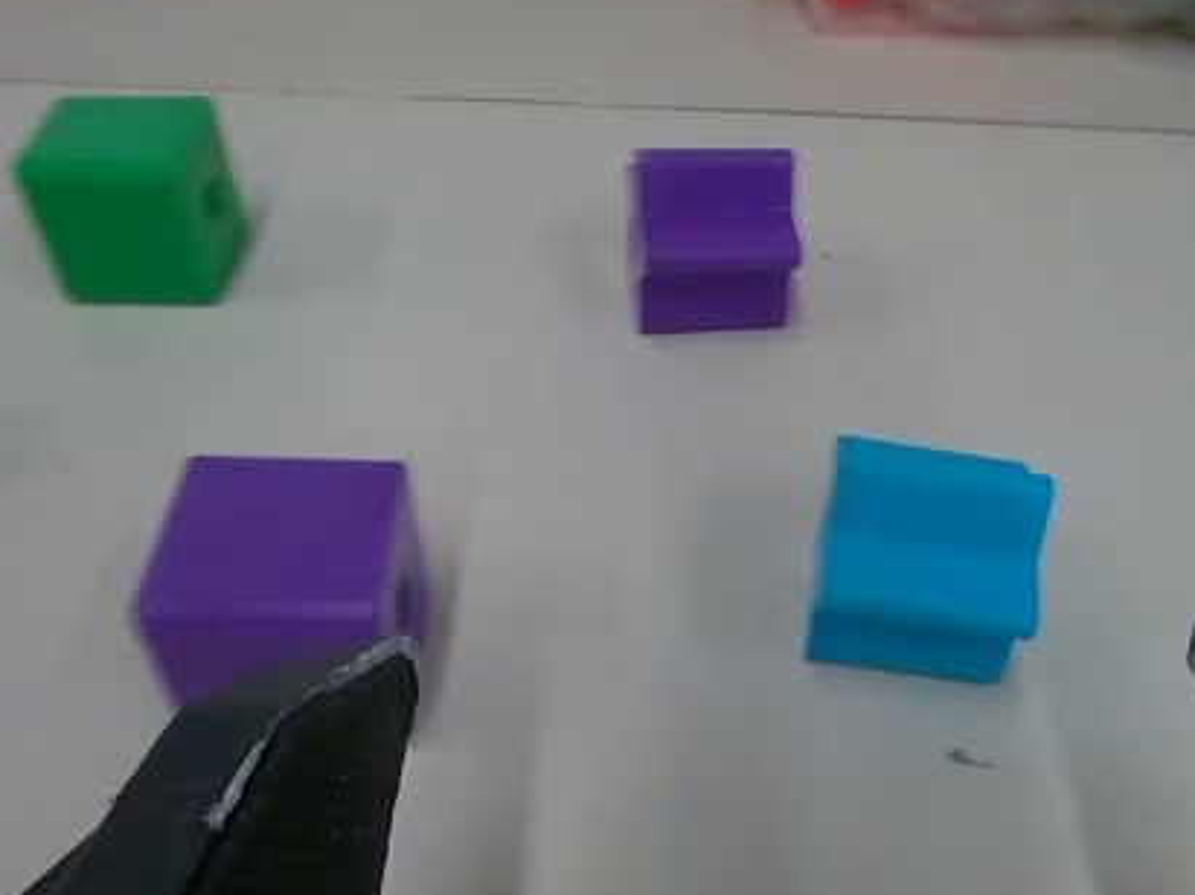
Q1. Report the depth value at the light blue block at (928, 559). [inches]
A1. 6.3 inches

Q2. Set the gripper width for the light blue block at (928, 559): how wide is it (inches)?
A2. 1.2 inches

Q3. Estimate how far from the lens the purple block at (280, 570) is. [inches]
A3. 5.6 inches

